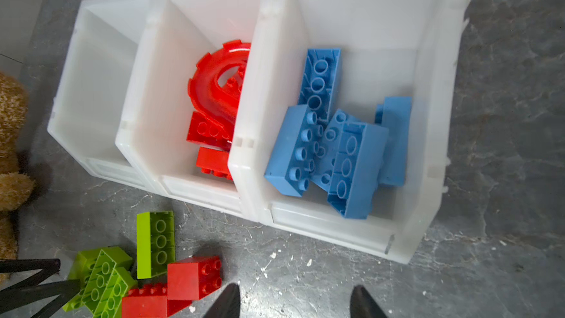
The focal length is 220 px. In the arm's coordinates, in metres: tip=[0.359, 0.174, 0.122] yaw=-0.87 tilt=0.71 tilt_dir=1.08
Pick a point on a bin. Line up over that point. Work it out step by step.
Bin: at (328, 223)
Going straight down, the gripper lands at: (336, 253)
Offset right in the picture ≈ 0.000 m
Offset up in the picture ≈ 0.026 m
Picture right, in the arm's axes = (cos(yaw), sin(yaw)) = (cos(-0.87), sin(-0.87)) = (0.645, -0.764)
Picture up, in the arm's axes = (-sin(yaw), cos(yaw)) = (0.764, 0.645)
Move = offset right * picture right + offset up * picture up = 0.000 * (0.645, -0.764) + 0.026 * (0.764, 0.645) = (0.020, 0.017) m
Goal = tip + move = (0.359, 0.174) + (0.020, 0.017) = (0.379, 0.191) m
Distance to move = sqrt(0.020^2 + 0.017^2) = 0.026 m
Lined up before the move (within 0.02 m)? 0.026 >= 0.02, so no
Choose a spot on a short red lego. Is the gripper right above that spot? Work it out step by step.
Short red lego: at (193, 279)
Going straight down, the gripper lands at: (336, 253)
Offset right in the picture ≈ -0.129 m
Offset up in the picture ≈ -0.024 m
Picture right, in the arm's axes = (cos(yaw), sin(yaw)) = (cos(-0.87), sin(-0.87)) = (0.645, -0.764)
Picture up, in the arm's axes = (-sin(yaw), cos(yaw)) = (0.764, 0.645)
Move = offset right * picture right + offset up * picture up = -0.129 * (0.645, -0.764) + (-0.024) * (0.764, 0.645) = (-0.102, 0.083) m
Goal = tip + move = (0.359, 0.174) + (-0.102, 0.083) = (0.257, 0.257) m
Distance to move = sqrt((-0.102)^2 + 0.083^2) = 0.132 m
Lined up (within 0.02 m)? 0.132 >= 0.02, so no
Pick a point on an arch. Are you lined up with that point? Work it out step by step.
Arch: at (215, 77)
Going straight down, the gripper lands at: (336, 253)
Offset right in the picture ≈ -0.111 m
Offset up in the picture ≈ 0.157 m
Picture right, in the arm's axes = (cos(yaw), sin(yaw)) = (cos(-0.87), sin(-0.87)) = (0.645, -0.764)
Picture up, in the arm's axes = (-sin(yaw), cos(yaw)) = (0.764, 0.645)
Move = offset right * picture right + offset up * picture up = -0.111 * (0.645, -0.764) + 0.157 * (0.764, 0.645) = (0.048, 0.186) m
Goal = tip + move = (0.359, 0.174) + (0.048, 0.186) = (0.407, 0.360) m
Distance to move = sqrt(0.048^2 + 0.186^2) = 0.192 m
Lined up (within 0.02 m)? 0.192 >= 0.02, so no
